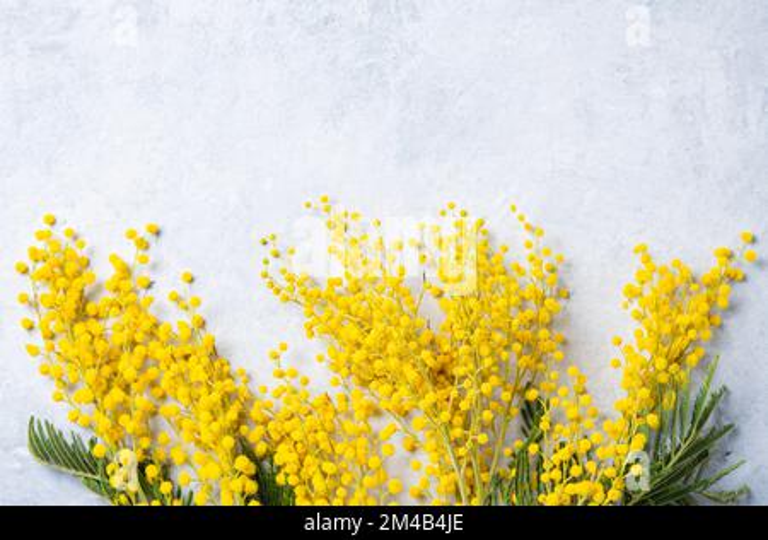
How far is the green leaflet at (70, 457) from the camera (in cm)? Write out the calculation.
Opposite edges: (27, 443), (114, 492)
Actual span ~ 4.5 cm
Apparent span = sqrt((114 - 27)**2 + (492 - 443)**2) = 100 px
Focal length ~ 1920 px
Distance = focal length * actual span / apparent span = 1920 * 4.5 / 100 = 86.4 cm
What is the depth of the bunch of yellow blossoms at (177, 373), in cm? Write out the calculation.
Opposite edges: (28, 436), (380, 436)
Actual span ~ 15.7 cm
Apparent span = 380 - 28 = 352 px
Distance = focal length * actual span / apparent span = 1920 * 15.7 / 352 = 85.6 cm
